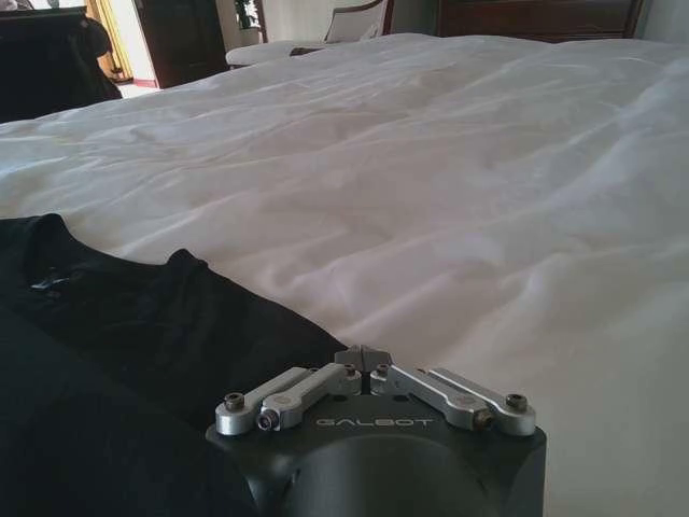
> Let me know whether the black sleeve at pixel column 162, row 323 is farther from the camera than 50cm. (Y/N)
N
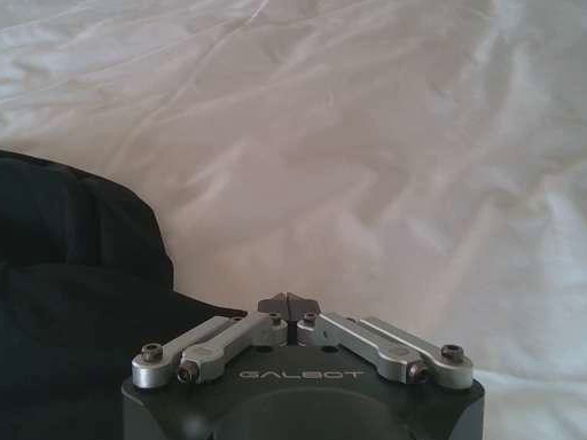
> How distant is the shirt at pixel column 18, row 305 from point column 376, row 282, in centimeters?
roughly 23.8cm
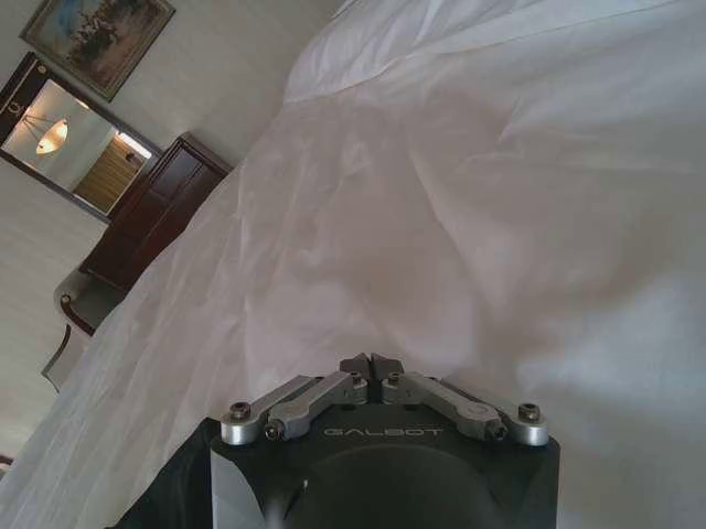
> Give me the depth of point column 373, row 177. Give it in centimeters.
36.8cm from the camera.
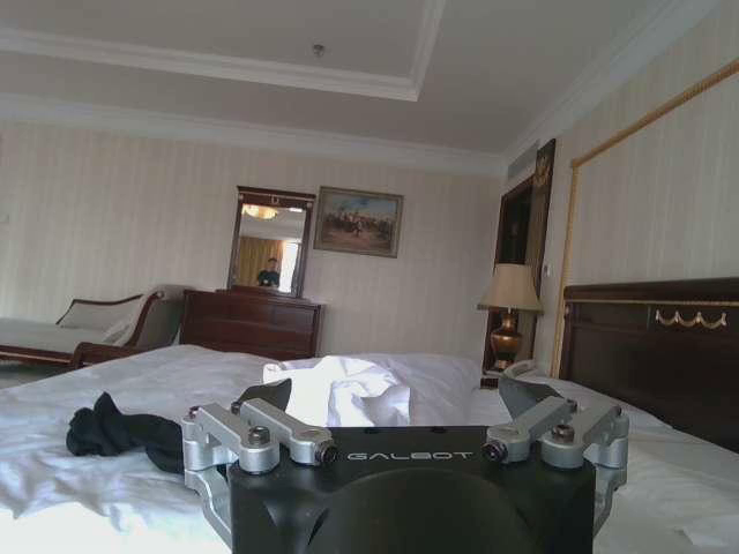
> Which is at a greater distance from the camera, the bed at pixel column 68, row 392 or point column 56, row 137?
It's point column 56, row 137.
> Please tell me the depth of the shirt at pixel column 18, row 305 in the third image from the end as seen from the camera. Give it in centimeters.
Approximately 25.7cm.
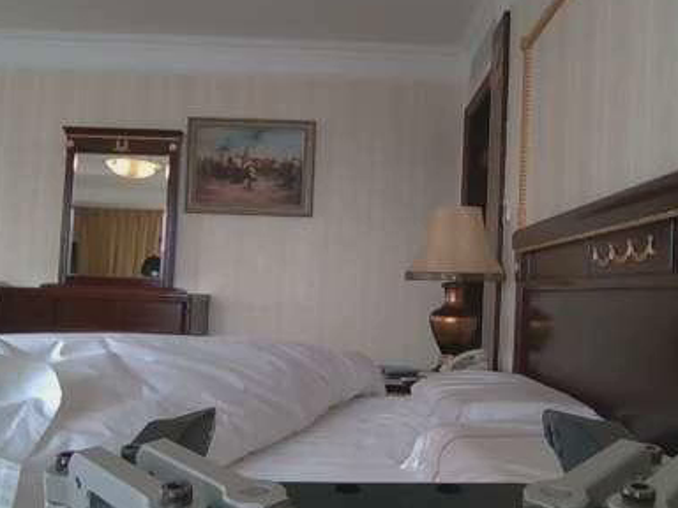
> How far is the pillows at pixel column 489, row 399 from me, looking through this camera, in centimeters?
I'd estimate 172.2cm.
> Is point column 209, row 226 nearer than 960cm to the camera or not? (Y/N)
Y
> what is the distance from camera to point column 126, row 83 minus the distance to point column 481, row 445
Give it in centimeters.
Around 322.0cm deeper.
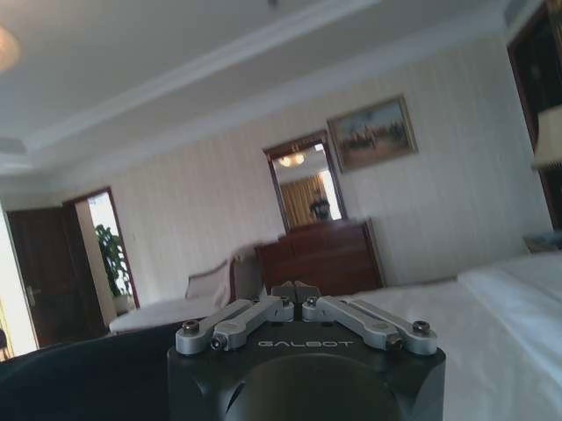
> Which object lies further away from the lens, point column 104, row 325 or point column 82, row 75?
My answer is point column 104, row 325.
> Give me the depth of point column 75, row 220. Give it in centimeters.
Around 500.7cm.
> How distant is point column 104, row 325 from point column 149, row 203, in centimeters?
About 206.4cm, straight-line.
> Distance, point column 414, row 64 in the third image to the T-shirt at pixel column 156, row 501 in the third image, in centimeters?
About 50.1cm.
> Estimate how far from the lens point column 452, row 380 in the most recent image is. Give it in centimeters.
83.2cm from the camera.
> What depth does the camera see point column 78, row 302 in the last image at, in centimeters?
About 478.3cm.
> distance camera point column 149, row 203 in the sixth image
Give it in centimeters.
Roughly 449.6cm from the viewpoint.
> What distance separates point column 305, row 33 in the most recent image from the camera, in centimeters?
I'd say 274.9cm.
